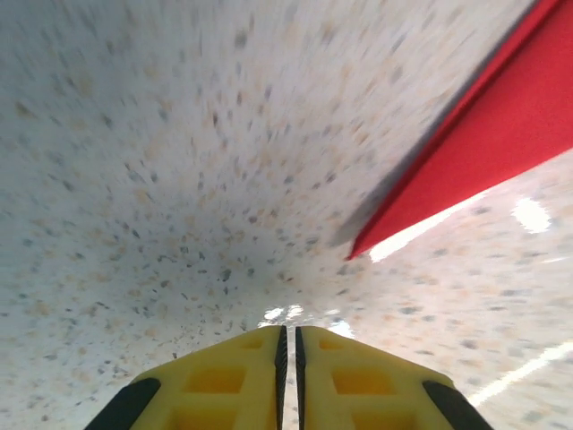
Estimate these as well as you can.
**Question:** distance from camera to point (x=128, y=40), in m?
**Answer:** Approx. 0.098 m

**Question:** Guess how far point (x=80, y=197) is from the lens. Measure in m.
**Answer:** Approx. 0.108 m

**Question:** Work out how far point (x=405, y=31) is from the camera's viewpoint. Measure in m.
**Answer:** Approx. 0.096 m

**Question:** Relative to the camera, is point (x=105, y=379) nearer than point (x=245, y=131)? Yes or no?
**Answer:** No

**Question:** distance point (x=405, y=31) and point (x=105, y=379)
Measure in m.
**Answer:** Approx. 0.149 m

**Question:** Distance from camera: which is greater, point (x=130, y=309) or point (x=544, y=82)?
**Answer:** Point (x=130, y=309)

